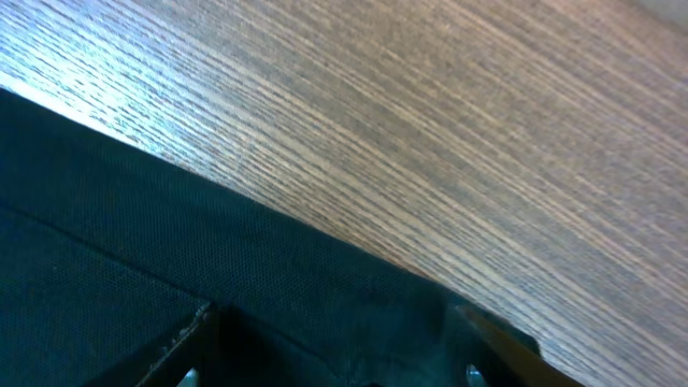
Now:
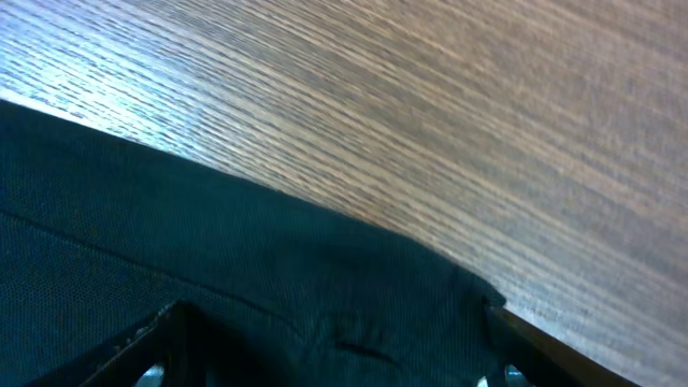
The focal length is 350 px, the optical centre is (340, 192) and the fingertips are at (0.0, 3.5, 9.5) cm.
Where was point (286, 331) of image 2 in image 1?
[321, 368]
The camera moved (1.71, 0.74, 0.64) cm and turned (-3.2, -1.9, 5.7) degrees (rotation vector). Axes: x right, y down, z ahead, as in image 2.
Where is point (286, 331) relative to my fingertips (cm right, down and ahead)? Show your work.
In image 1: (321, 368)
Lens distortion: small
Without the rotation = (321, 368) rotated by (3.2, 1.9, -5.7) degrees = (349, 345)
Shift in x = 349 − 286 = 63 px
Pixels from centre = 349 − 340 = 9 px
Depth = (focal length × move right − pixels from centre × move ahead) / shift = (350 × 1.71 − 9 × 0.64) / 63 = (598.5 − 5.76) / 63 = 592.74 / 63 = 9.4 cm
Right of the camera = (x − centre x) × depth / focal length = (286 − 340) × 9.4 / 350 = -1.5 cm
Down from the camera = (y − centre y) × depth / focal length = (331 − 192) × 9.4 / 350 = 3.7 cm
From the fingertips = (right, down, depth) − fingertips = (-1.5, 3.7, 9.4) − (0.0, 3.5, 9.5) = (-1.5, 0.2, -0.1) cm
If I closed now, would that point be between the fingertips? yes
